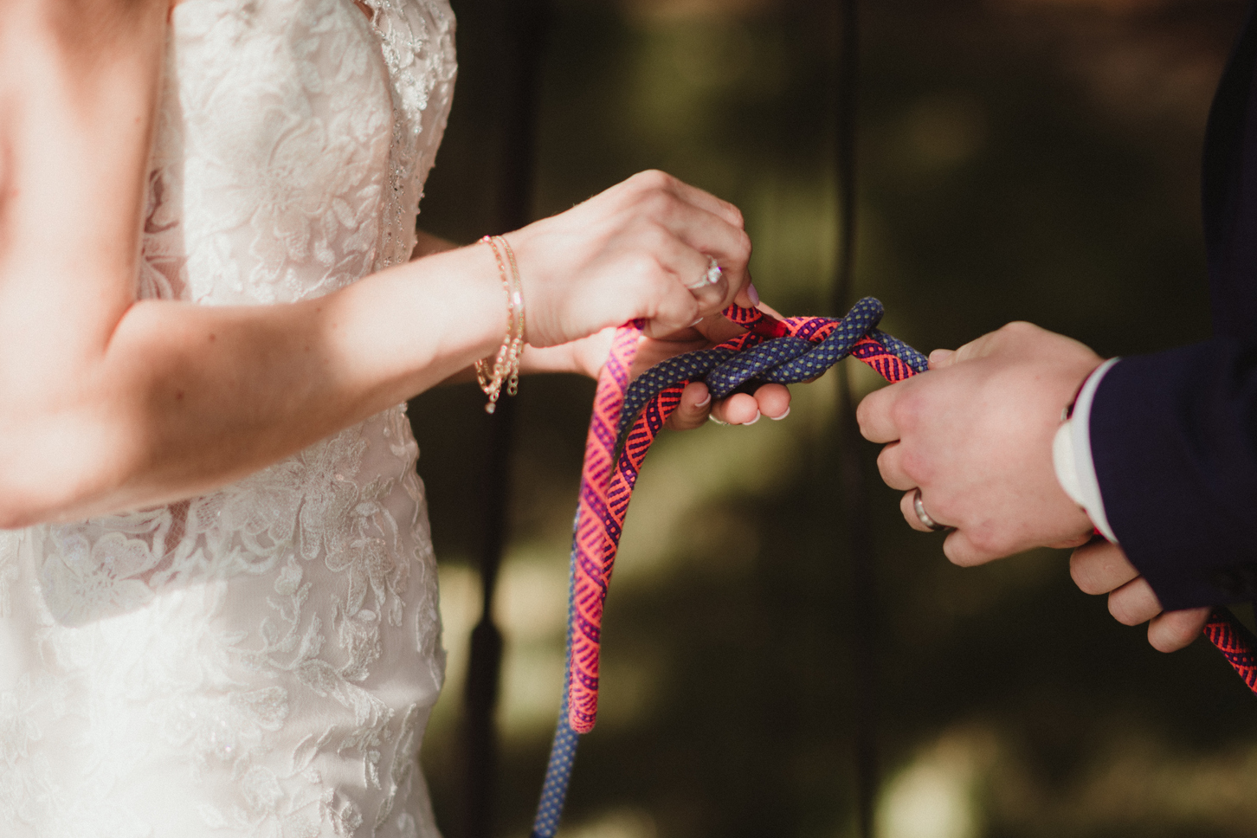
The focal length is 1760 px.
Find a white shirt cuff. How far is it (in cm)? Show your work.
Location: (1082, 456)
Edge pixels: (1082, 383), (1102, 537)
Size in the image = √((1102 - 1082)² + (537 - 383)²) = 155 px
Real size ≈ 6.4 cm
Depth = focal length · real size / size in the image = 1760 · 6.4 / 155 = 72.7 cm
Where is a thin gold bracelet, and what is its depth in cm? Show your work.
Location: (514, 325)
Edge pixels: (491, 414), (506, 238)
Size in the image = √((506 - 491)² + (414 - 238)²) = 177 px
Real size ≈ 8.2 cm
Depth = focal length · real size / size in the image = 1760 · 8.2 / 177 = 81.5 cm
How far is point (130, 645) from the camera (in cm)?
80.6
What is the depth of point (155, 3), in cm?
73.4
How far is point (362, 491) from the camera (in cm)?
87.7
